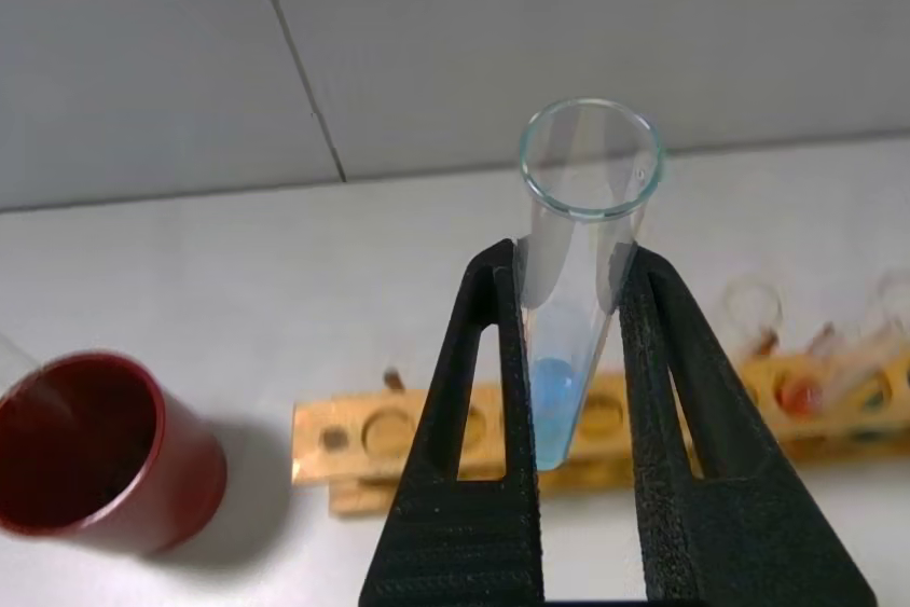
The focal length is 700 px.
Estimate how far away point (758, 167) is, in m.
0.47
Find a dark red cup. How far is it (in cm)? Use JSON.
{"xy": [95, 463], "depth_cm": 36.0}
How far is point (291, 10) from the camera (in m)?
0.35
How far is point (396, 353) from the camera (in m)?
0.41
